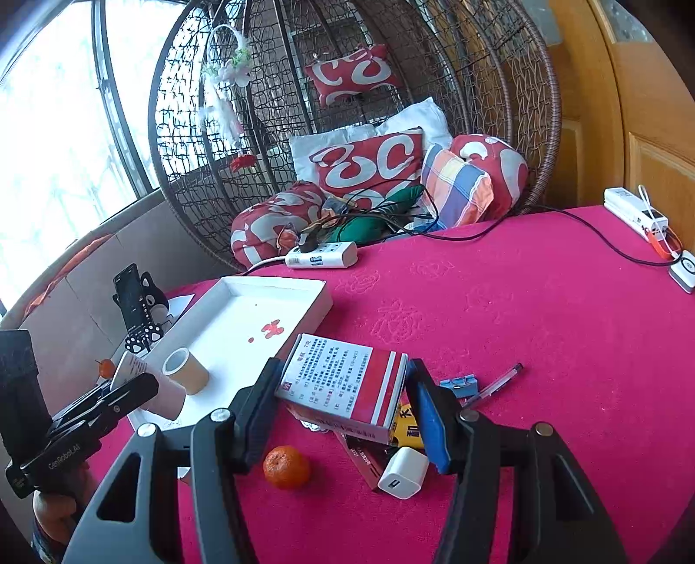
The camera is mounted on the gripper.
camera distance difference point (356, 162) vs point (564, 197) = 279 mm
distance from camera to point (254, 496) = 187 mm
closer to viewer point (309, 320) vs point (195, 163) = point (309, 320)
